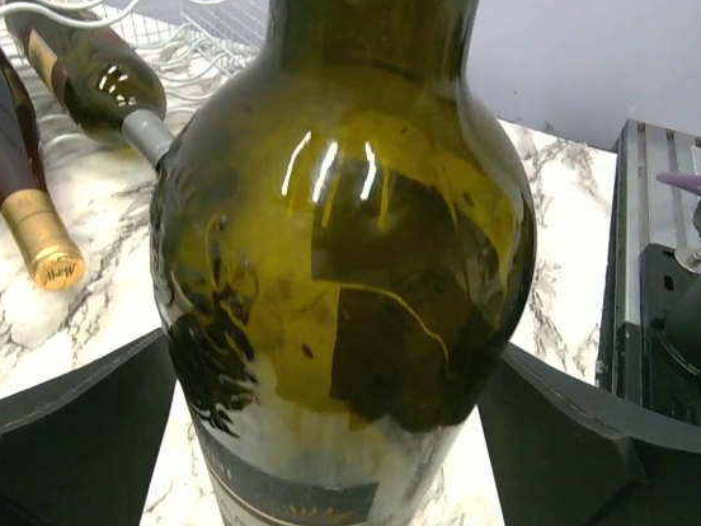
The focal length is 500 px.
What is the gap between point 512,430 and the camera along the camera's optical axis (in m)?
0.112

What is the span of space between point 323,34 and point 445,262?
3.6cm

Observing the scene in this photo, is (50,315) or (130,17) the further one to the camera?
(130,17)

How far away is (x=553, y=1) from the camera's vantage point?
49.4cm

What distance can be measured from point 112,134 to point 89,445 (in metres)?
0.332

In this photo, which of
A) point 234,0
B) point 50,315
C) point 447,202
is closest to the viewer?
point 447,202

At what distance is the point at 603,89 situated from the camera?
0.527 meters

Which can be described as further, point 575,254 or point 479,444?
point 575,254

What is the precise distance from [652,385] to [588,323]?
0.055 meters

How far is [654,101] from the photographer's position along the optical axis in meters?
0.517

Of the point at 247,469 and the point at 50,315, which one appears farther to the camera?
the point at 50,315

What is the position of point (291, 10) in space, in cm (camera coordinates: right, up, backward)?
(-0.8, 3.4, -6.8)

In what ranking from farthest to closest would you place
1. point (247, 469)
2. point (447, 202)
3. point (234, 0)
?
point (234, 0) > point (247, 469) > point (447, 202)

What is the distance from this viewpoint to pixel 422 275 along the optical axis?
73mm

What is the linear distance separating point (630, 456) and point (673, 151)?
0.547 meters

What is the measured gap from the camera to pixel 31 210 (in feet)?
0.955

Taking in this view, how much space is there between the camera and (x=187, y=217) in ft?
0.253

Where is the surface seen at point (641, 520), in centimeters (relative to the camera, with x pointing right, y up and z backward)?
(3.8, -3.4, -6.4)

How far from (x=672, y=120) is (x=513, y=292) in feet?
1.820

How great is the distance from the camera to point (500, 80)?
1.831 feet

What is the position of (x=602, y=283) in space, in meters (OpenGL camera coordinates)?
(0.186, -0.016, -0.366)

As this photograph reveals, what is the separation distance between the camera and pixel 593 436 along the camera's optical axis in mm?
76

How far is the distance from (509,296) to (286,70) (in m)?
0.052
